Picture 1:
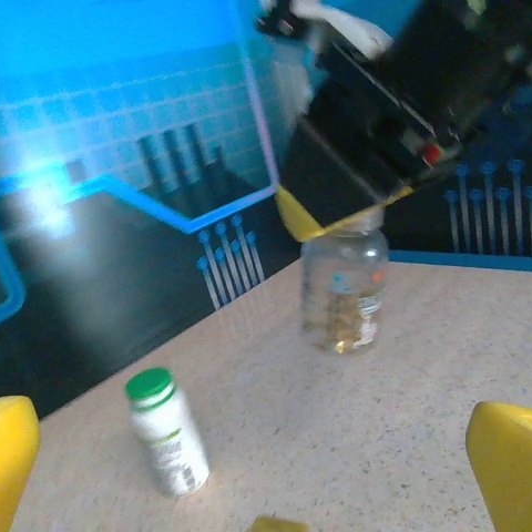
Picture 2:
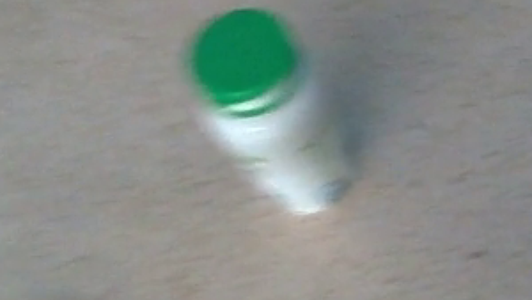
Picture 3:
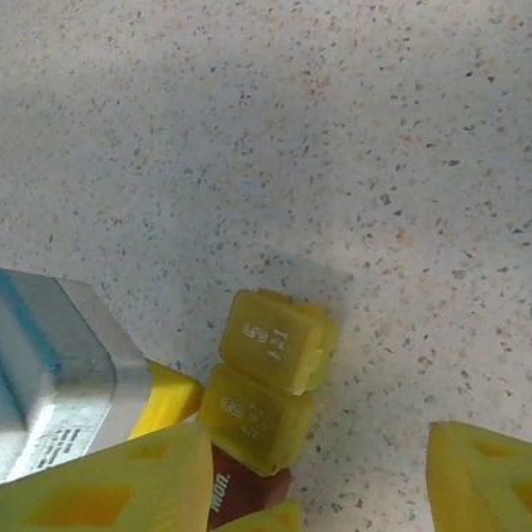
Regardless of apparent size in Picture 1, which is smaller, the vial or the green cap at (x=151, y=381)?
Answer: green cap
